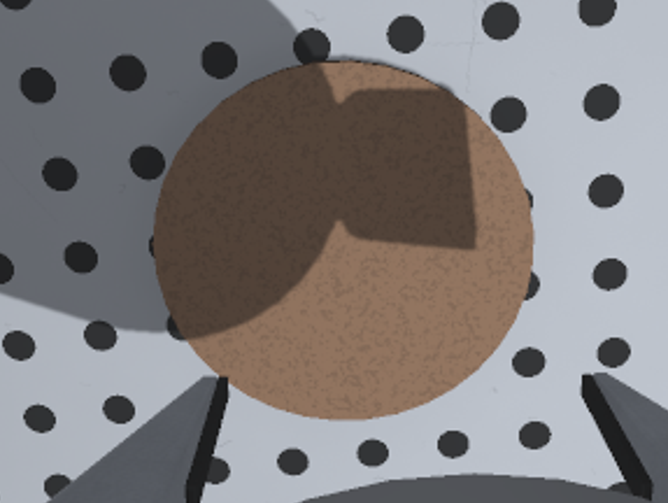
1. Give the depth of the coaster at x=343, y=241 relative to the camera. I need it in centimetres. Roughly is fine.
21
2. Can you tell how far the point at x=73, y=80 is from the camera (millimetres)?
199
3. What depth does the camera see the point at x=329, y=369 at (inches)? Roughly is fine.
9
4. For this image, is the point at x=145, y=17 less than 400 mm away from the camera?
Yes.
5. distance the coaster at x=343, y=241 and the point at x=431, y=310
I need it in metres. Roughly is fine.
0.03
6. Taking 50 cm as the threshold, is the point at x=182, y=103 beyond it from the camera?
No.
